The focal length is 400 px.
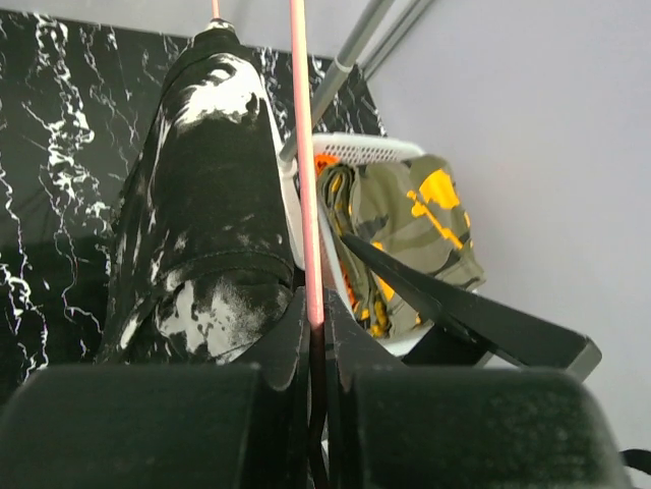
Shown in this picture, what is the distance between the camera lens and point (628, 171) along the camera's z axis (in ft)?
1.779

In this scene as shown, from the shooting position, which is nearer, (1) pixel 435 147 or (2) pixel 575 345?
(2) pixel 575 345

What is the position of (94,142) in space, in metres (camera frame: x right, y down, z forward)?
(-0.326, -0.148, 0.550)

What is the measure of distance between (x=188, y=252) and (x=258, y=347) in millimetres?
98

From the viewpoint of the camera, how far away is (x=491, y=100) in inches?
27.20

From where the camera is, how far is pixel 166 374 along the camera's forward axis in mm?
34

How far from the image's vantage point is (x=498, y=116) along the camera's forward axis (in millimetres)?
684

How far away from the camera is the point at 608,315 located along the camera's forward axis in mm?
586

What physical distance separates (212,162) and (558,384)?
0.192 meters

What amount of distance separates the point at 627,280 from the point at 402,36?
62.2 centimetres

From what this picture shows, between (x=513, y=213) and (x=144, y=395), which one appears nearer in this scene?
(x=144, y=395)

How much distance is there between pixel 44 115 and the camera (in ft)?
1.739

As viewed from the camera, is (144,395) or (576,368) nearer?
(144,395)

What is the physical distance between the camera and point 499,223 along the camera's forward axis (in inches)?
27.90

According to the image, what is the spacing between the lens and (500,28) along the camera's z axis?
659 millimetres

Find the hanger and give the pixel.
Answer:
[302,153]

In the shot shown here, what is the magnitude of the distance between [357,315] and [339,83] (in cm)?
30.6

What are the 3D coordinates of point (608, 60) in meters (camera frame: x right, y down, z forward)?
(0.391, -0.260, 0.545)
